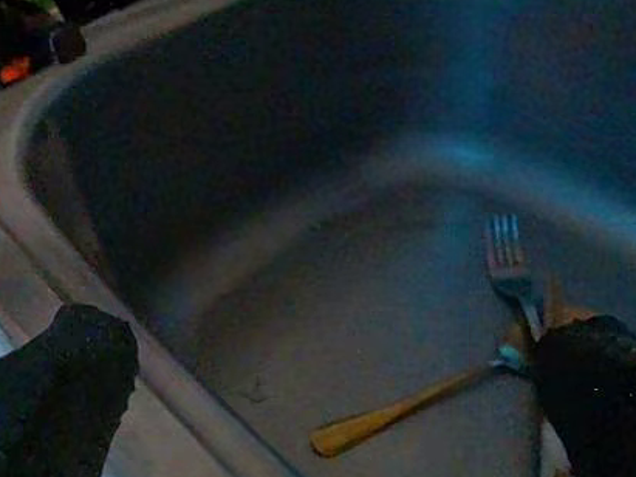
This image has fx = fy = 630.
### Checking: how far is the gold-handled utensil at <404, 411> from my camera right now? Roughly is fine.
35 cm

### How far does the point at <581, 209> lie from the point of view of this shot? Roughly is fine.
44 cm

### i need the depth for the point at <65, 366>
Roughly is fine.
8 cm

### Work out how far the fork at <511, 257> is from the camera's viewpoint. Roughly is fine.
43 cm

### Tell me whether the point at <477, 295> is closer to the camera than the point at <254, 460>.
no

